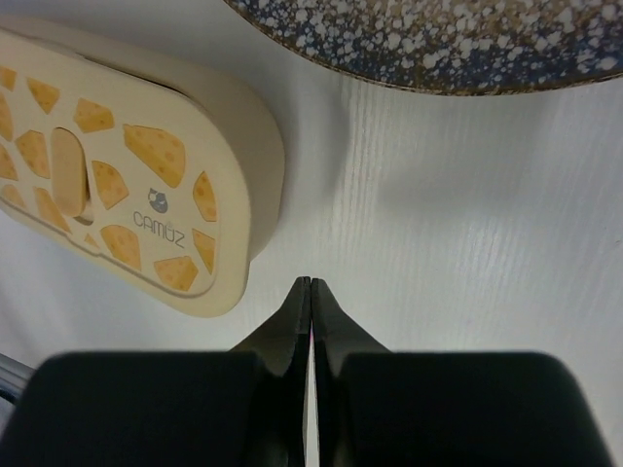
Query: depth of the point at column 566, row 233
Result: Roughly 15 cm.
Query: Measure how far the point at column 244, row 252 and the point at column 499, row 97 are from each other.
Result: Roughly 11 cm.
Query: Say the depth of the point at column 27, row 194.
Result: Roughly 19 cm.
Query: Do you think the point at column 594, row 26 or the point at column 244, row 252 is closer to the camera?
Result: The point at column 594, row 26.
